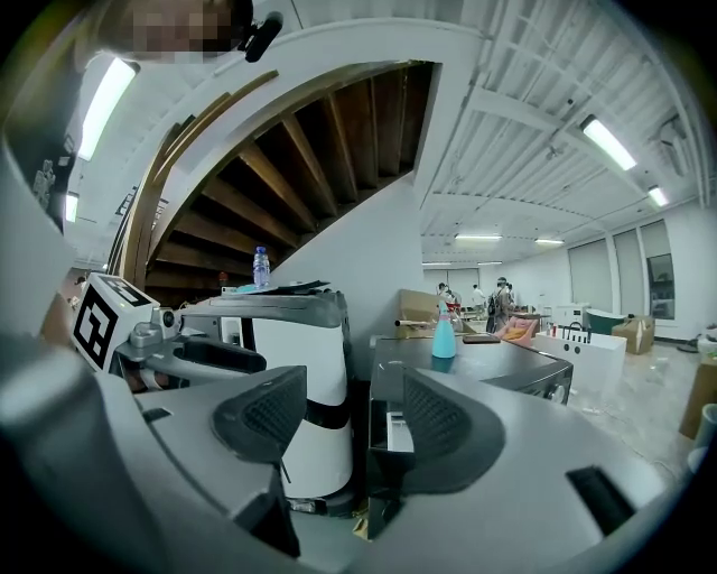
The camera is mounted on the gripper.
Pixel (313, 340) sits 50.8 cm from the camera.
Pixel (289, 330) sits 48.3 cm from the camera.
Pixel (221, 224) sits 101.6 cm from the camera.
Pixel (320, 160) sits 114.0 cm from the camera.
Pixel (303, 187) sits 123.6 cm from the camera.
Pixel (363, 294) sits 179.0 cm from the camera.
